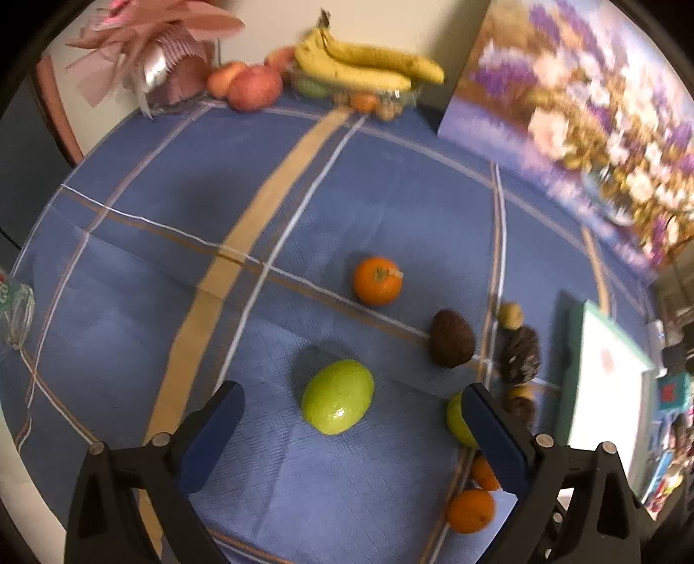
Operator: Where along the depth axis is the green fruit seen at 337,397, counting from the camera? Reply in plain English.
Robot: The green fruit seen at 337,397 sits 0.140 meters from the camera.
Operator: How far apart, point to point, are the green fruit seen at 337,397 and the dark avocado seen at 452,339? Reply in plain English.
Robot: Straight-line distance, the green fruit seen at 337,397 to the dark avocado seen at 452,339: 0.087 meters.
Operator: Camera-to-dark avocado seen at 452,339 range? Reply in plain English.
Robot: Seen from the camera, the dark avocado seen at 452,339 lies at a depth of 0.171 meters.
Operator: What is the depth value of the point at 363,124? Reply in plain English.
Robot: The point at 363,124 sits 0.283 meters from the camera.
Operator: Are the camera and the point at 357,364 separated by more than 0.28 meters? True or false?
Robot: False.
Operator: need distance the point at 373,288 to the point at 363,124
Reply in plain English.
Robot: The Euclidean distance from the point at 373,288 to the point at 363,124 measures 0.243 meters.
